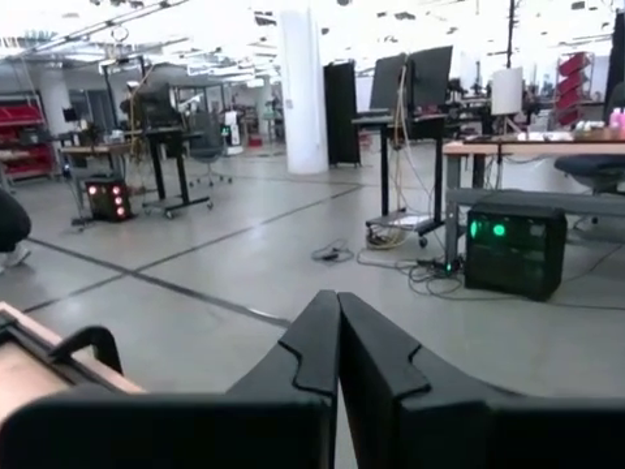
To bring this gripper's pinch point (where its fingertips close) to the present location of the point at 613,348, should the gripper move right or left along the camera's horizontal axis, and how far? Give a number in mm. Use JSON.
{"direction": "right", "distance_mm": 1346}

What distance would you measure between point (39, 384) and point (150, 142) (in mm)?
4386

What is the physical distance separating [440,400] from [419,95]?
10.550 feet

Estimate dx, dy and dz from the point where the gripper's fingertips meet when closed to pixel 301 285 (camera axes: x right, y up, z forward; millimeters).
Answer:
(-80, -310, 2611)

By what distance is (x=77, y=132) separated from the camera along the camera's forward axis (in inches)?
202.83

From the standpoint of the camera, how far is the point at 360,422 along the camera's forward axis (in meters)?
0.082

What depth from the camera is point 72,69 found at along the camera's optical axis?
5.546 metres

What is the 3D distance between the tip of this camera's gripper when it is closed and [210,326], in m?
2.298

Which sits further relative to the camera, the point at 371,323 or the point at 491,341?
the point at 491,341

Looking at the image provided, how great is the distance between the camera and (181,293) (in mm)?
2704

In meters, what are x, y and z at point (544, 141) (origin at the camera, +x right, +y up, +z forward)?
(1.293, 0.519, 2.396)

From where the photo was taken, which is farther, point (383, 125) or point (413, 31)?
point (413, 31)

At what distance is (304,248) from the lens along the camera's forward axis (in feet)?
11.126

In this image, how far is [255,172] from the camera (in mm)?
6133

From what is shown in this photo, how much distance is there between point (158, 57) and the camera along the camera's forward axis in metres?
5.711

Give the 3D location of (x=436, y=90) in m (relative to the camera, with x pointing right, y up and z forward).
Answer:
(0.858, 0.994, 2.962)

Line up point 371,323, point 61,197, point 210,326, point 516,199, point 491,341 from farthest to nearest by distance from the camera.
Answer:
point 61,197 > point 516,199 > point 210,326 > point 491,341 > point 371,323

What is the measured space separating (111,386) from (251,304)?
6.797 ft

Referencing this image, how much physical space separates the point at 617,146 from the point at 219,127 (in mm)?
4652

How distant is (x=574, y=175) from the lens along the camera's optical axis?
320.1 cm

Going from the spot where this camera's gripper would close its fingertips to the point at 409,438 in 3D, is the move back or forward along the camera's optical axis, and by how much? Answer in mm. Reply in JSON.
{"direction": "back", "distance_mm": 53}

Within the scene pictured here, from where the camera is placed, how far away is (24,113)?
548.3cm

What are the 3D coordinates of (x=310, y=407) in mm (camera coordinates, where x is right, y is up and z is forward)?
(0, -15, 36)

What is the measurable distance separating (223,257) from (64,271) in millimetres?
1215

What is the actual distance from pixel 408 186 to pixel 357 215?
0.646 metres

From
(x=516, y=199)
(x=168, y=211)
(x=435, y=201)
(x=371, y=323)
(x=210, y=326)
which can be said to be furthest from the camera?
(x=168, y=211)

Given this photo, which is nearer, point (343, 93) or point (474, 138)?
point (474, 138)
